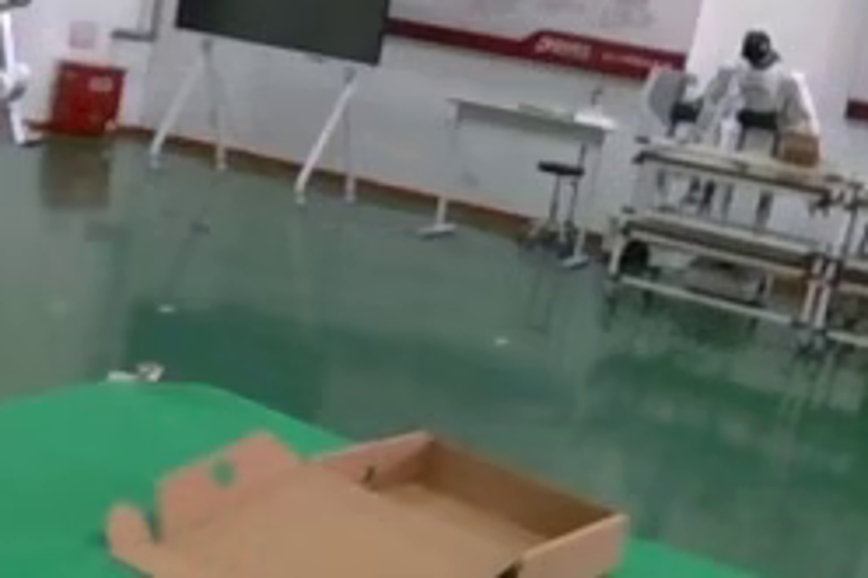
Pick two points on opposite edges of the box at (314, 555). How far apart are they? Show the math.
Actual size ≈ 45.2 cm
Edges: (117, 555), (621, 555)
Size in the image = 621 - 117 = 504 px
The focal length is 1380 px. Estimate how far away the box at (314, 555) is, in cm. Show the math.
Depth = focal length * actual size / size in the image = 1380 * 45.2 / 504 = 123.8 cm
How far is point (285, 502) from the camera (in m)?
1.194
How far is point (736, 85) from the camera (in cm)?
763.0
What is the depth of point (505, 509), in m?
1.342
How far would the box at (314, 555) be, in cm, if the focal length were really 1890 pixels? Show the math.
Depth = focal length * actual size / size in the image = 1890 * 45.2 / 504 = 169.5 cm
